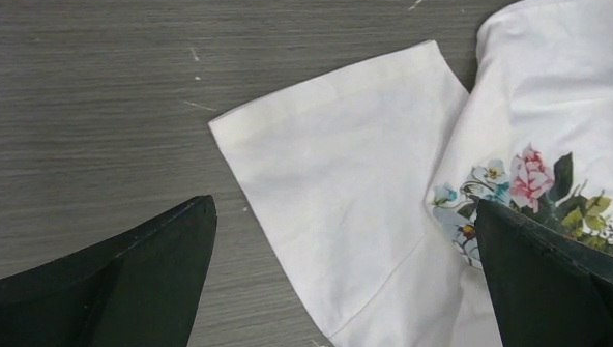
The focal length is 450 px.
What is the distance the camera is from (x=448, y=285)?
0.37 m

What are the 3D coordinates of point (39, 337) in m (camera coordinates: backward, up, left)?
(-0.071, -0.024, 0.039)

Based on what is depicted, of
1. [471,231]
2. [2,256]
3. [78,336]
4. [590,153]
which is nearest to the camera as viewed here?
[78,336]

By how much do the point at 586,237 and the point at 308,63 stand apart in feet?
0.99

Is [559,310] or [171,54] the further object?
[171,54]

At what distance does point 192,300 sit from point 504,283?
87 millimetres

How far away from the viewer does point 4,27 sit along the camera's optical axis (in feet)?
1.02

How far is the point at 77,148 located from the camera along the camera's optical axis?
12.61 inches

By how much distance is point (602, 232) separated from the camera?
397 millimetres

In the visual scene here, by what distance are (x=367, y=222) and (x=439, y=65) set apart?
0.472ft

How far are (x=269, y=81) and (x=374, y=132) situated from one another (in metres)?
0.09

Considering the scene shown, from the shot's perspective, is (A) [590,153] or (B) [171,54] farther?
(A) [590,153]

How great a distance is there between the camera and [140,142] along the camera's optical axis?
0.33 metres

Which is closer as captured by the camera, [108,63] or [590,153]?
[108,63]

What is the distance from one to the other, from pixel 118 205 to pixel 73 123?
0.06 metres

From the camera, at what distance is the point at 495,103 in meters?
0.36

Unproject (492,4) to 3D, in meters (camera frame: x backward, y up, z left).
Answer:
(-0.375, 0.150, -0.165)

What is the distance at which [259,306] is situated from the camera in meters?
0.34

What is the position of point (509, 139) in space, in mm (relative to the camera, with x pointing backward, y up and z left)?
(-368, 29, -176)

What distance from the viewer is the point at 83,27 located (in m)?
0.32

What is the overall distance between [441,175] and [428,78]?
82 millimetres

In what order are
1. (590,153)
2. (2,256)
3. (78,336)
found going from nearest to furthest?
(78,336) → (2,256) → (590,153)

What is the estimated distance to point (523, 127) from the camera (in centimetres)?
37.5
